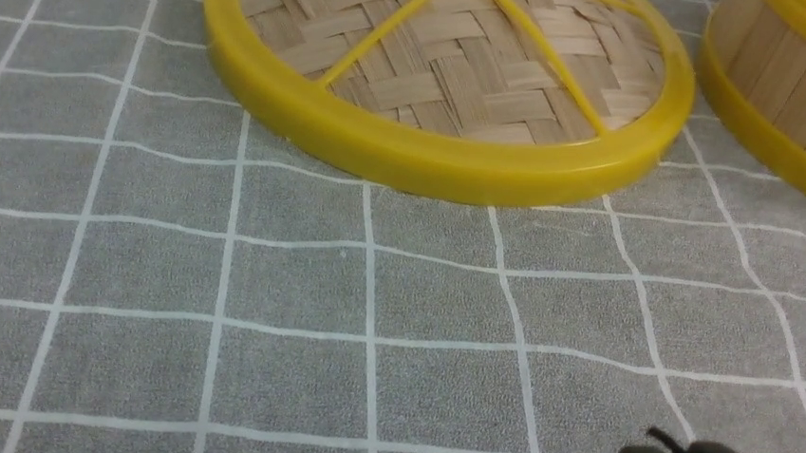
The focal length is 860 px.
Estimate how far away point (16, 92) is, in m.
0.325
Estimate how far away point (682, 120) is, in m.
0.363
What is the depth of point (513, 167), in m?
0.319
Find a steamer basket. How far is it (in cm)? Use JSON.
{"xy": [461, 66], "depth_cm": 34.0}
